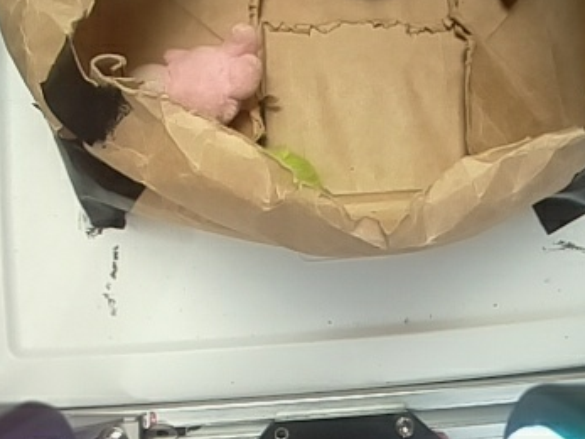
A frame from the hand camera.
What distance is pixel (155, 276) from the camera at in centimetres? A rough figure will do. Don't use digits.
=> Twenty-eight centimetres.
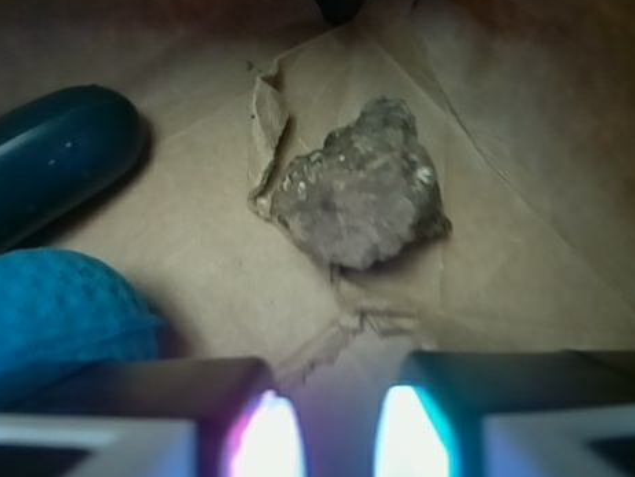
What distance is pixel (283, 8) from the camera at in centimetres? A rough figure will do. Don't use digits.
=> Twelve centimetres.
